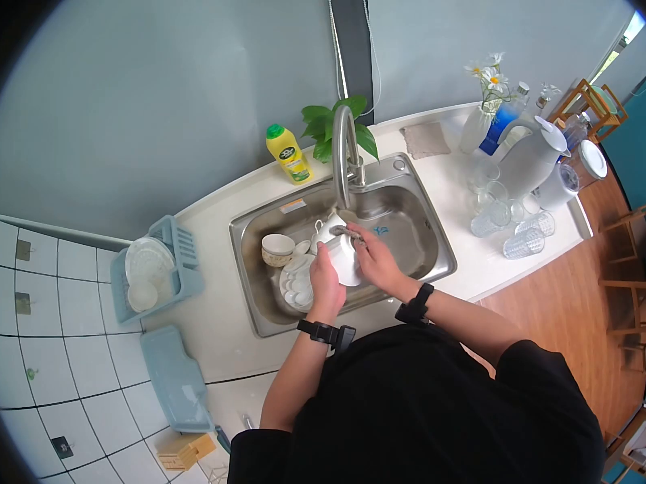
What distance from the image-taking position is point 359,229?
490 mm

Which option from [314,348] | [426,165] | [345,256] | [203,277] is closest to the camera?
[314,348]

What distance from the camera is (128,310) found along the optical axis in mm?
701

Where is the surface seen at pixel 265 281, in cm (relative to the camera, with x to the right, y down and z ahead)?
(-21.0, 14.0, 87.8)

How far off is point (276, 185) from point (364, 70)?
1.433 ft

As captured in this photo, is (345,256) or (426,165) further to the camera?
(426,165)

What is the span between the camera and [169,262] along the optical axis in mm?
706

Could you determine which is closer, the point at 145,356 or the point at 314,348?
the point at 314,348

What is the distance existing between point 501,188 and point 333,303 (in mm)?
537

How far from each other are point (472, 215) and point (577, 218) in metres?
0.44

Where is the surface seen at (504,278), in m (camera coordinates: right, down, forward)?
(0.507, 0.096, 0.556)

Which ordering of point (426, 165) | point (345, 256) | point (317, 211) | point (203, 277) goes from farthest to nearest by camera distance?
point (317, 211) → point (203, 277) → point (426, 165) → point (345, 256)

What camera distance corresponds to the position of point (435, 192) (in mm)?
654

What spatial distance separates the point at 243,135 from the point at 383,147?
1.551 ft

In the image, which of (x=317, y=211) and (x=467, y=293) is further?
(x=317, y=211)

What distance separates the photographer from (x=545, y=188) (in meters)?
0.53

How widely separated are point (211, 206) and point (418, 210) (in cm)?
67.5

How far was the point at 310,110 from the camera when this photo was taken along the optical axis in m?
0.57

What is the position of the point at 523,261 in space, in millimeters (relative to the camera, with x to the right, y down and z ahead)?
(587, 49, 556)

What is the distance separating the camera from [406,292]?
1.393 feet

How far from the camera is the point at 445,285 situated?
1.971 ft

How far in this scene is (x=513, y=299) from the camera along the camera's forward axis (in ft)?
3.86

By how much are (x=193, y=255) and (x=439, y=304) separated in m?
0.74
